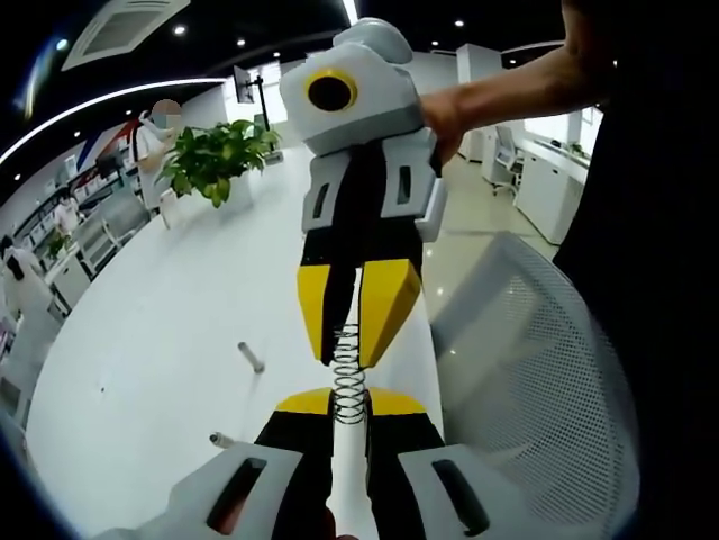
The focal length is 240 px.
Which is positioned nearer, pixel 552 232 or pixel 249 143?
pixel 249 143

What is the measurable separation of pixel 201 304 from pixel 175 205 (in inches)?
22.90

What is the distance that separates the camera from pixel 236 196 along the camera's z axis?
0.65 metres

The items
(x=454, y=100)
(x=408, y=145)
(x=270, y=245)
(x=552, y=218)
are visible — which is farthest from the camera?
(x=552, y=218)

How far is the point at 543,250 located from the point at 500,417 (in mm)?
2178

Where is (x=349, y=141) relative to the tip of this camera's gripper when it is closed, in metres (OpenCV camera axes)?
(-0.006, -0.144, 0.012)

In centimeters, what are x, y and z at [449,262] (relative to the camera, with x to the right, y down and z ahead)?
(70.4, -13.4, 164.3)

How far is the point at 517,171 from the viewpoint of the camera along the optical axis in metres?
2.17

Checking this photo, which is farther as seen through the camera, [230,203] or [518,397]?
[230,203]

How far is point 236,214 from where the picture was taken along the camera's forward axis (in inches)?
27.22

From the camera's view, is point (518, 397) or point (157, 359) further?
point (157, 359)

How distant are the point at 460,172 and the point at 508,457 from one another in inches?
156.37

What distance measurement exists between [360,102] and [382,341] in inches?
4.69

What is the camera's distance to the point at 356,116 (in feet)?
0.36

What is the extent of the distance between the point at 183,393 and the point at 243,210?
0.61 meters

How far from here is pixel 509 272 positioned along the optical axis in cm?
21.6

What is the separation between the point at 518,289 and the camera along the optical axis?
208 mm

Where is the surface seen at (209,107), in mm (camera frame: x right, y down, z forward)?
(-3470, -4167, 3772)

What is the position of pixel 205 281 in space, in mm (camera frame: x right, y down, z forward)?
(-319, 2, 439)

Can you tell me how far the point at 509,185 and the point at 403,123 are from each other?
11.123 feet

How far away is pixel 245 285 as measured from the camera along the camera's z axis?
41.8 centimetres

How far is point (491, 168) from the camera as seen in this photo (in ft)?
8.63

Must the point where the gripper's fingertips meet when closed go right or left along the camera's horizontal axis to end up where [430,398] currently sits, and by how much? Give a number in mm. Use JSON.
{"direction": "right", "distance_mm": 85}

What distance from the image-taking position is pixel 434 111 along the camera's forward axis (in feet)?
0.49

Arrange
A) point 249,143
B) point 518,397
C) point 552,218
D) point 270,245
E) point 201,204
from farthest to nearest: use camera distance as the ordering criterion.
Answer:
point 552,218, point 201,204, point 249,143, point 270,245, point 518,397

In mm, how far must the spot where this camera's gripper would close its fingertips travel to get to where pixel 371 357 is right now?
35

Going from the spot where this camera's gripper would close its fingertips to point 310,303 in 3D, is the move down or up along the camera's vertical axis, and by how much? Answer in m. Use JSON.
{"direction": "up", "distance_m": 0.048}
